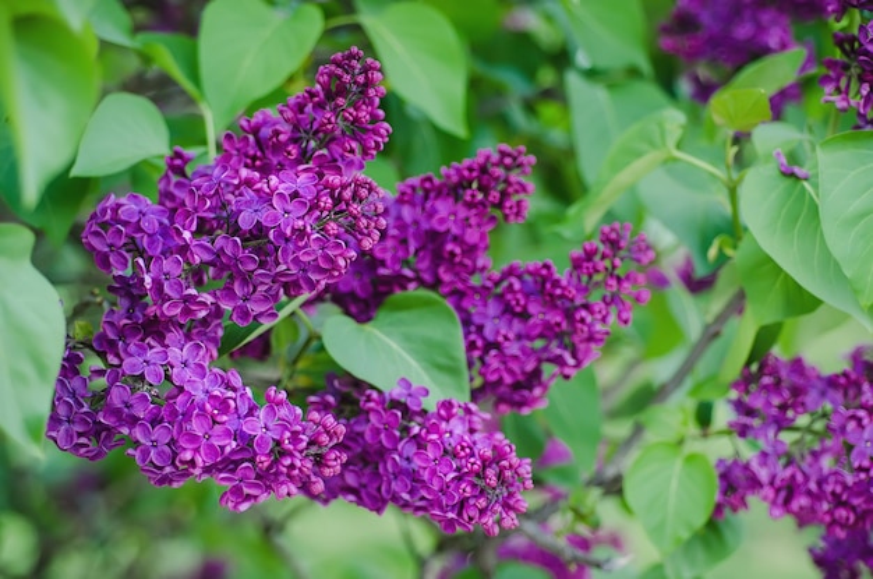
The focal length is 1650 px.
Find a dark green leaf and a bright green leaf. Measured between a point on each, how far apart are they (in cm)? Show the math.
Dark green leaf: at (405, 346), depth ≈ 58.4 cm
Bright green leaf: at (795, 236), depth ≈ 59.0 cm
Gap in the image plane ≈ 14.5 cm
Depth gap = 59.0 - 58.4 = 0.6 cm
Total distance = √(gap in the image plane² + depth gap²) = √(14.5² + 0.6²) = 14.5 cm
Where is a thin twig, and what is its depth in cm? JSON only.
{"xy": [664, 394], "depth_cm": 72.2}
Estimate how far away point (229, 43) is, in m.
0.67
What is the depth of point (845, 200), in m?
0.57
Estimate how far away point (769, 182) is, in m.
0.60
